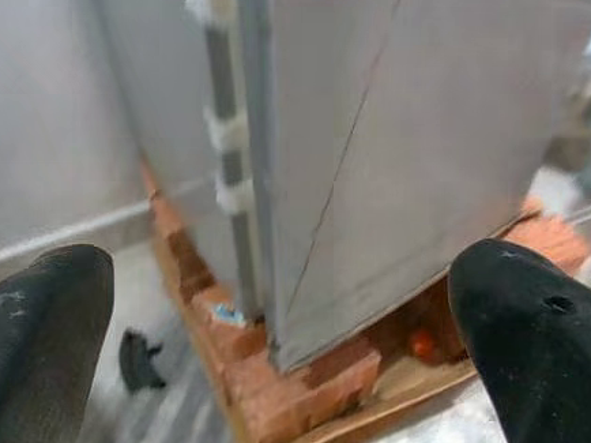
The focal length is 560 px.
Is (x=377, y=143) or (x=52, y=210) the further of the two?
(x=52, y=210)

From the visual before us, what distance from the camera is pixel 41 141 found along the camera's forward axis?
2.814ft

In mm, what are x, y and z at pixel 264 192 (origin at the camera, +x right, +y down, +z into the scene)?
(-25, -23, 448)

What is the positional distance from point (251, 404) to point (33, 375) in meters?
0.702

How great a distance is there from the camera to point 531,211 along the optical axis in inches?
34.25

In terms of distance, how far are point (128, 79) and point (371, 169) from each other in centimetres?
46.0

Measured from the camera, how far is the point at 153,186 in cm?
90.3

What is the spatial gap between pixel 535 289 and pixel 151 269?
97.9cm

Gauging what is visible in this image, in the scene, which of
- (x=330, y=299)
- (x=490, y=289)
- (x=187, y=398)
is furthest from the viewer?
(x=187, y=398)

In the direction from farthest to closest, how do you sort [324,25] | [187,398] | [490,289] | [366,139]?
1. [187,398]
2. [366,139]
3. [324,25]
4. [490,289]

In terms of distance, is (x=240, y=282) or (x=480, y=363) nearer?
(x=480, y=363)

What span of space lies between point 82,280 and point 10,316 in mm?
17

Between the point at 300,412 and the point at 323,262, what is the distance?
0.310m

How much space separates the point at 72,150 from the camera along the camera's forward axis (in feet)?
2.928

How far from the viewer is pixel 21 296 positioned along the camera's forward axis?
2.79 inches

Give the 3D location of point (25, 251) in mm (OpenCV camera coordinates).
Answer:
(-482, 53, 956)

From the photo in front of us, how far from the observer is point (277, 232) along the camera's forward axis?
46.9 cm

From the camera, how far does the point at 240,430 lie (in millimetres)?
803

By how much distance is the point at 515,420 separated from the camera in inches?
3.34

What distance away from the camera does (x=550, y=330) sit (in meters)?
0.076

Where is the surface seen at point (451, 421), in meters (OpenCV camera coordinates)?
(0.234, 0.303, 0.848)

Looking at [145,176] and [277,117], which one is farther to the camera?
[145,176]

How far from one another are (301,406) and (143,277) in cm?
40.9
